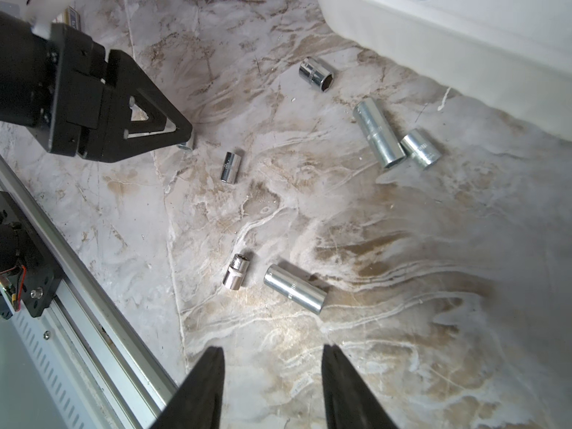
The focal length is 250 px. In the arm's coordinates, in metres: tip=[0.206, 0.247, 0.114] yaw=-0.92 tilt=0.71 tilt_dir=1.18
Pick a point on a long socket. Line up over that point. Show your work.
Long socket: at (294, 288)
Spot straight below the gripper: (329, 308)
Error right in the picture ≈ -0.022 m
Error up in the picture ≈ 0.014 m
Picture right, in the arm's axes = (cos(yaw), sin(yaw)) = (cos(-0.92), sin(-0.92)) = (0.606, -0.796)
Picture up, in the arm's axes = (-sin(yaw), cos(yaw)) = (0.796, 0.606)
Move = error right × picture right + error up × picture up = -0.022 × (0.606, -0.796) + 0.014 × (0.796, 0.606) = (-0.002, 0.026) m
Goal = tip + move = (0.206, 0.247) + (-0.002, 0.026) = (0.204, 0.273) m
Length of the move = √((-0.002)² + 0.026²) = 0.026 m
Lined up before the move (within 0.02 m)? 0.026 ≥ 0.02, so no
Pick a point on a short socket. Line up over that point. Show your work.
Short socket: at (236, 271)
Spot straight below the gripper: (329, 308)
Error right in the picture ≈ -0.072 m
Error up in the picture ≈ 0.024 m
Picture right, in the arm's axes = (cos(yaw), sin(yaw)) = (cos(-0.92), sin(-0.92)) = (0.606, -0.796)
Picture up, in the arm's axes = (-sin(yaw), cos(yaw)) = (0.796, 0.606)
Move = error right × picture right + error up × picture up = -0.072 × (0.606, -0.796) + 0.024 × (0.796, 0.606) = (-0.025, 0.072) m
Goal = tip + move = (0.206, 0.247) + (-0.025, 0.072) = (0.181, 0.319) m
Length of the move = √((-0.025)² + 0.072²) = 0.076 m
Lined up before the move (within 0.02 m)? 0.076 ≥ 0.02, so no
